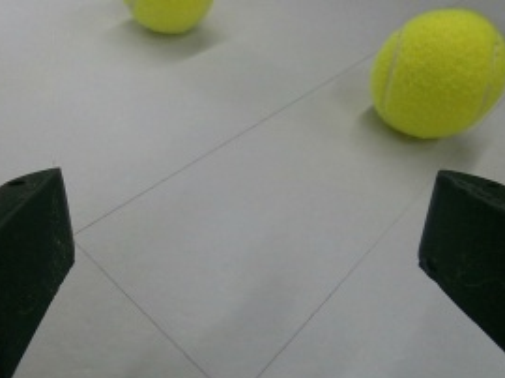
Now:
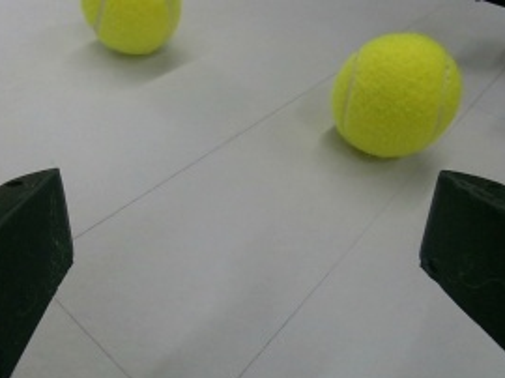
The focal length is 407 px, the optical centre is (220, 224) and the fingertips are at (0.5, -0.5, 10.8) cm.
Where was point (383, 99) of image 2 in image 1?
[428, 76]
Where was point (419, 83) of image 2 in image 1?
[467, 59]
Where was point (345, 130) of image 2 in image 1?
[384, 109]
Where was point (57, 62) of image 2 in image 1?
[89, 41]
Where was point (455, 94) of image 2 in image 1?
[503, 71]
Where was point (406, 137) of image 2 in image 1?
[450, 116]
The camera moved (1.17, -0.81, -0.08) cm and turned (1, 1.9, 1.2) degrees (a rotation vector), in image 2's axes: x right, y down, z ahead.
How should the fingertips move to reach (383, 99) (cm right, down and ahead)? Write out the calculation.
In image 1: (428, 76)
Lens distortion: small
Without the rotation = (428, 76) rotated by (-1, -1.9, -1.2) degrees = (407, 82)
Disparity in x = 407 - 383 = 24 px
Pixels from centre = 407 - 220 = 187 px
Depth = (focal length * move right - pixels from centre * move ahead) / disparity = (407 * 1.17 - 187 * (-0.08)) / 24 = (476.19 - (-14.96)) / 24 = 491.15 / 24 = 20.5 cm
Right of the camera = (x - centre x) * depth / focal length = (383 - 220) * 20.5 / 407 = 8.2 cm
Down from the camera = (y - centre y) * depth / focal length = (99 - 224) * 20.5 / 407 = -6.3 cm
Offset = (right, down, depth) - fingertips = (8.2, -6.3, 20.5) - (0.5, -0.5, 10.8) = (7.7, -5.8, 9.7) cm
Would the fingertips close on that exact spot? no
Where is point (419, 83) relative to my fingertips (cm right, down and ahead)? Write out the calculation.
In image 1: (467, 59)
Lens distortion: small
Without the rotation = (467, 59) rotated by (-1, -1.9, -1.2) degrees = (444, 65)
Disparity in x = 444 - 419 = 25 px
Pixels from centre = 444 - 220 = 224 px
Depth = (focal length * move right - pixels from centre * move ahead) / disparity = (407 * 1.17 - 224 * (-0.08)) / 25 = (476.19 - (-17.92)) / 25 = 494.11 / 25 = 19.8 cm
Right of the camera = (x - centre x) * depth / focal length = (419 - 220) * 19.8 / 407 = 9.7 cm
Down from the camera = (y - centre y) * depth / focal length = (83 - 224) * 19.8 / 407 = -6.9 cm
Offset = (right, down, depth) - fingertips = (9.7, -6.9, 19.8) - (0.5, -0.5, 10.8) = (9.2, -6.4, 9.0) cm
Would the fingertips close on that exact spot? no
